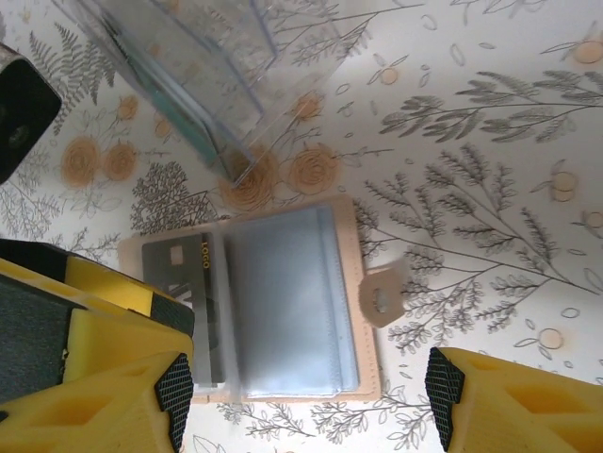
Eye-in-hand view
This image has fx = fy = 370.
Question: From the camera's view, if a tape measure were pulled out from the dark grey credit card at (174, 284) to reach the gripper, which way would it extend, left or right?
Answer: Right

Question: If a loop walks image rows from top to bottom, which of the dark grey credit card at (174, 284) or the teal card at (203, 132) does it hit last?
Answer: The dark grey credit card

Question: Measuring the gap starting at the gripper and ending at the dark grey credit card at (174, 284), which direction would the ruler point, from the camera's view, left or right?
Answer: Left

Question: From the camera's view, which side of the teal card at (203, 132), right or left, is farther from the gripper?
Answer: Left

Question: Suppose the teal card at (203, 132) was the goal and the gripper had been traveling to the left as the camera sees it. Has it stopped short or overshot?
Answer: Stopped short

